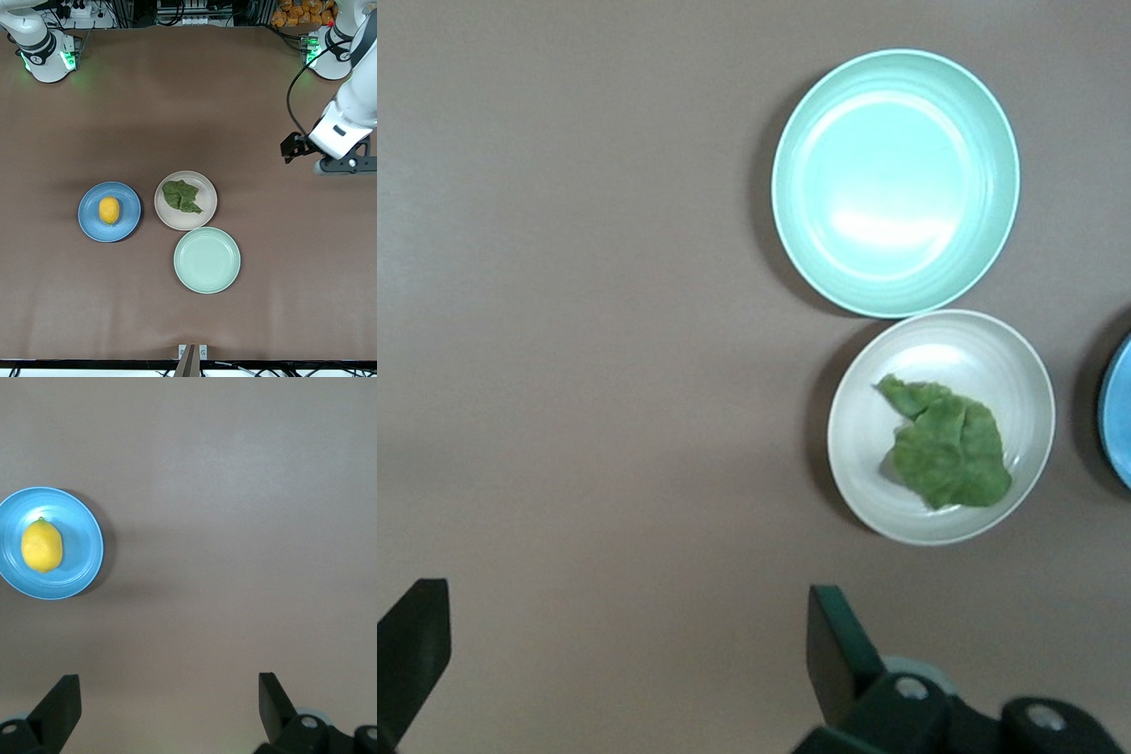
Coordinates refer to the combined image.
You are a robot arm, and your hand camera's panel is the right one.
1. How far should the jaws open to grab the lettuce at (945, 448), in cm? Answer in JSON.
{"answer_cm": 9.3}
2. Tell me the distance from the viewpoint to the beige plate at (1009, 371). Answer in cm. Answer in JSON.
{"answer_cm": 51.0}
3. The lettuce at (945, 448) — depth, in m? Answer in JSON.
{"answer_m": 0.500}
